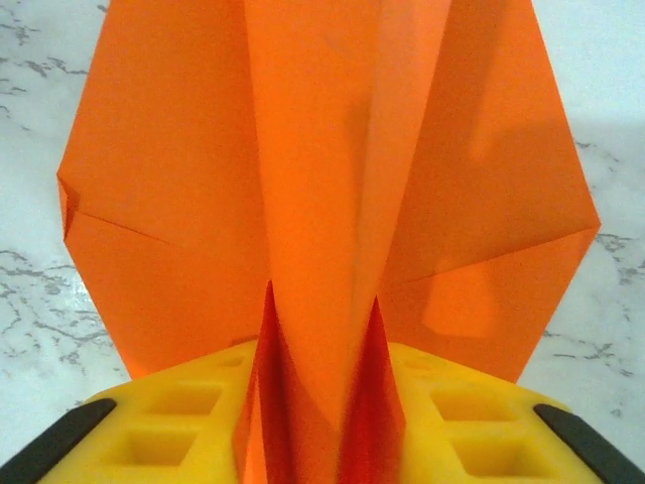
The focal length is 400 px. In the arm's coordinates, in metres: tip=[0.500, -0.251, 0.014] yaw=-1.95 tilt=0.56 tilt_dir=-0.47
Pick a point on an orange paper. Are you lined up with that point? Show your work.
Orange paper: at (350, 151)
Spot straight below the gripper: (325, 363)
Offset right in the image ≈ 0.003 m
Offset up in the image ≈ 0.045 m
Image right, in the arm's axes = (cos(yaw), sin(yaw)) = (cos(-1.95), sin(-1.95)) = (-0.370, -0.929)
Image up, in the arm's axes = (-sin(yaw), cos(yaw)) = (0.929, -0.370)
Move = offset right * image right + offset up * image up = 0.003 * (-0.370, -0.929) + 0.045 * (0.929, -0.370) = (0.041, -0.019) m
Goal = tip + move = (0.500, -0.251) + (0.041, -0.019) = (0.541, -0.270) m
Distance to move = sqrt(0.041^2 + (-0.019)^2) = 0.045 m
Lined up (within 0.02 m)? 0.045 >= 0.02, so no
